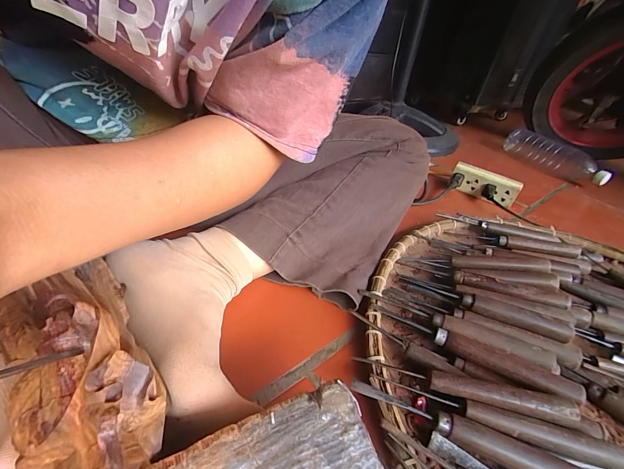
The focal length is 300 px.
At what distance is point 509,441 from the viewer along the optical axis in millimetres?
215

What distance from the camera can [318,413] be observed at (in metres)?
0.172

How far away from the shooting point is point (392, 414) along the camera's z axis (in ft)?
0.741

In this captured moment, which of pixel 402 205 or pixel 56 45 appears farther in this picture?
pixel 402 205

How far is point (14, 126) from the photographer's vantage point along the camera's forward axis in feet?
0.712

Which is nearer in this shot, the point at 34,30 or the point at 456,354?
the point at 34,30

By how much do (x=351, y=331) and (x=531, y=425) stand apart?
156 millimetres

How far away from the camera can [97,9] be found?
155 mm

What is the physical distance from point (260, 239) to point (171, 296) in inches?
4.28

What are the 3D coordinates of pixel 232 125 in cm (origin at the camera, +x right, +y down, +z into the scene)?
(-5.9, -8.0, 21.8)

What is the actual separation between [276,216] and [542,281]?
1.086ft

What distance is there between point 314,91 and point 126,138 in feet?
0.571

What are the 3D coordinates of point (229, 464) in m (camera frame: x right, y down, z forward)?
(-0.041, 0.113, 0.145)

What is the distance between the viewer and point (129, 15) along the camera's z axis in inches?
6.22

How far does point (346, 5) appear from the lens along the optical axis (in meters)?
0.173

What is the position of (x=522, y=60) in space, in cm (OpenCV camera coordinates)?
(73.3, -60.6, 102.9)

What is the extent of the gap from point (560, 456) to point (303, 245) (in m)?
0.275

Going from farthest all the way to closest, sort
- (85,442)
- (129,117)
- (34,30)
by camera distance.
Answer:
(129,117), (34,30), (85,442)

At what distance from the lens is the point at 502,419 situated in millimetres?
225

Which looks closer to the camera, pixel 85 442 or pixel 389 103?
pixel 85 442

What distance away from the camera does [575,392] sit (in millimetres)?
241

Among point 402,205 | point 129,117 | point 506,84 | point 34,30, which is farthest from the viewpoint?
point 506,84

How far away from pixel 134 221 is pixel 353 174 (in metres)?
0.268
